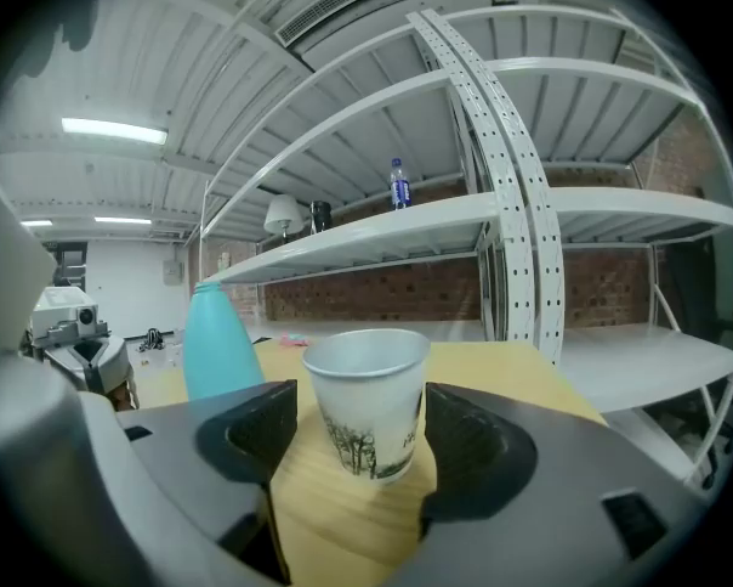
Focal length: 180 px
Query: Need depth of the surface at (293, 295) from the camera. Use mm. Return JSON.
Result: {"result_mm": 1571}
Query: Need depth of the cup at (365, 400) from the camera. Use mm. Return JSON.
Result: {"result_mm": 76}
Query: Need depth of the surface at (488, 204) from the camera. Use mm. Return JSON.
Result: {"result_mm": 294}
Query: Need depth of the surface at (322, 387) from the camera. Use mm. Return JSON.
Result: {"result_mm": 83}
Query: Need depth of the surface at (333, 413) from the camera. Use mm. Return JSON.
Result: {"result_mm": 83}
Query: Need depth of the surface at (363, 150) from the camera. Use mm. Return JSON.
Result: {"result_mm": 649}
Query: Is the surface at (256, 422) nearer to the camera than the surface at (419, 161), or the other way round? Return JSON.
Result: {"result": "surface at (256, 422)"}
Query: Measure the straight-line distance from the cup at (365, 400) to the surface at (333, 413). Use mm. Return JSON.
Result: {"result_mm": 22}
